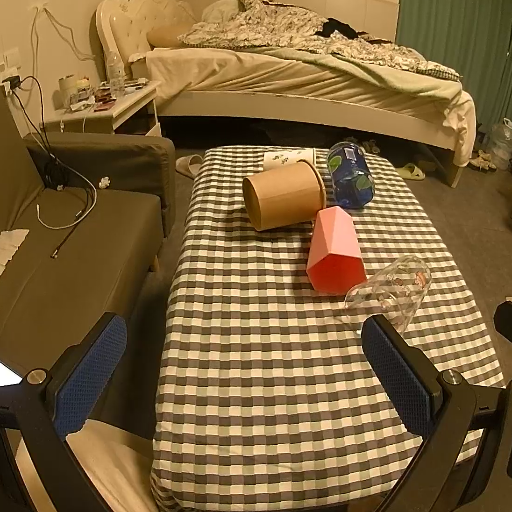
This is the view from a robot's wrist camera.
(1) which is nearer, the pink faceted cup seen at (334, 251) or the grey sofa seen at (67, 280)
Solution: the pink faceted cup
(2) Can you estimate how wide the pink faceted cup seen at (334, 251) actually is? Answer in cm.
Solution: ~6 centimeters
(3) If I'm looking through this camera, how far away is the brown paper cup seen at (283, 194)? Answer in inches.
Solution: ~13 inches
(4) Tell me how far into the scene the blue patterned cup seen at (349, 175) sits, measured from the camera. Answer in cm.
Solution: ~40 centimeters
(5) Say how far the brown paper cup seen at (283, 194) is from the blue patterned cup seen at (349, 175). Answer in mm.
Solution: ~134 millimeters
